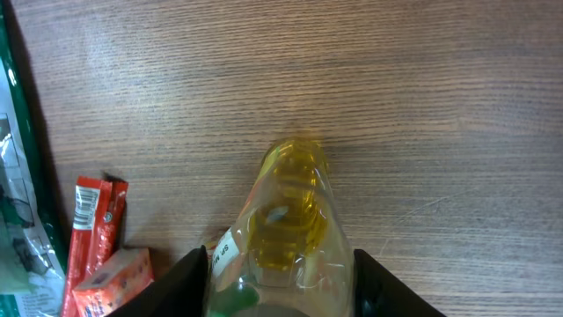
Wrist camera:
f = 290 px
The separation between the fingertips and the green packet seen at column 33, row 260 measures nine inches.
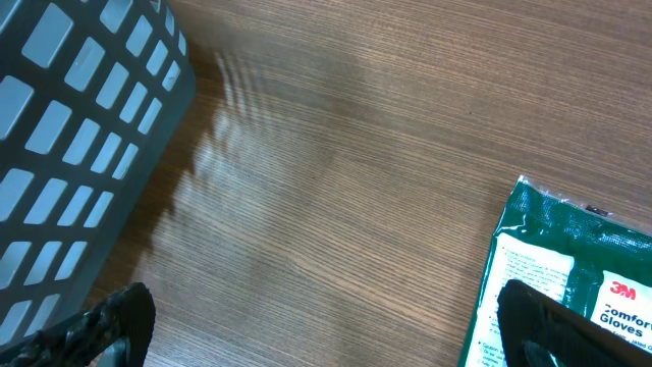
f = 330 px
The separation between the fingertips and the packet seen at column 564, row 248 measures nine inches.
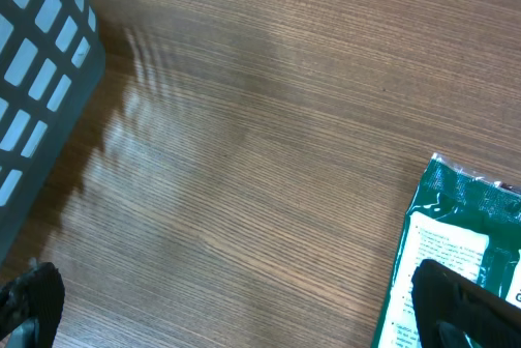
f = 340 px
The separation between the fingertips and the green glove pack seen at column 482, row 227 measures nine inches.
